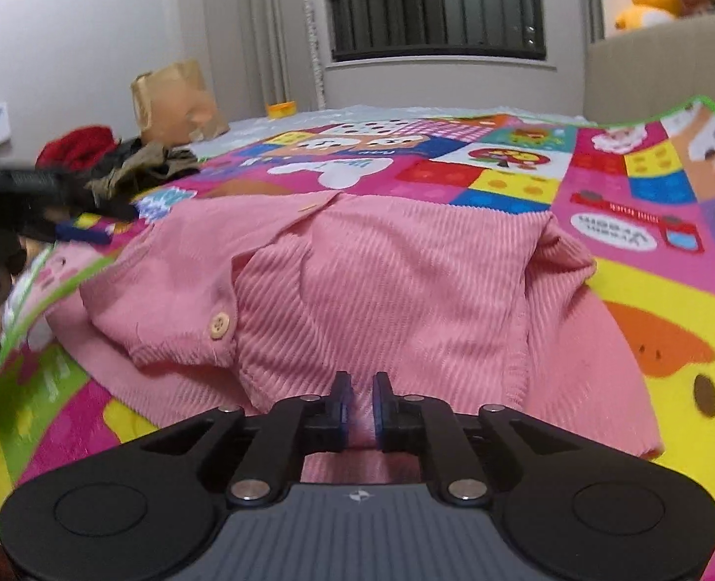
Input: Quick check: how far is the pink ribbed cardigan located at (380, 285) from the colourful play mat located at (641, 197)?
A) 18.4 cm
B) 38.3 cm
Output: B) 38.3 cm
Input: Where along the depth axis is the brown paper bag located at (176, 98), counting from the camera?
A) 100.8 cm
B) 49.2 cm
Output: A) 100.8 cm
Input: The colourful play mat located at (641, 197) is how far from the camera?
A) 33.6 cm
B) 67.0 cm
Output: A) 33.6 cm
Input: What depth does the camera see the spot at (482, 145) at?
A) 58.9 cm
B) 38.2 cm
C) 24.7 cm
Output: A) 58.9 cm
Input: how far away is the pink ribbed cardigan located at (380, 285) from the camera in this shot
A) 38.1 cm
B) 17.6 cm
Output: B) 17.6 cm
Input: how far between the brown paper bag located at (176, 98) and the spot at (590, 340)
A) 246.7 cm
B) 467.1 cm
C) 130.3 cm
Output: C) 130.3 cm
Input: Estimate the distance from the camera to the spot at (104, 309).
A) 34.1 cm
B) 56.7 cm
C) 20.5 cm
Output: C) 20.5 cm
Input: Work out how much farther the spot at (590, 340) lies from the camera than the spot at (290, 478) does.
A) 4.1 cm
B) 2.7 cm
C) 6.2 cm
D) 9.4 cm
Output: D) 9.4 cm
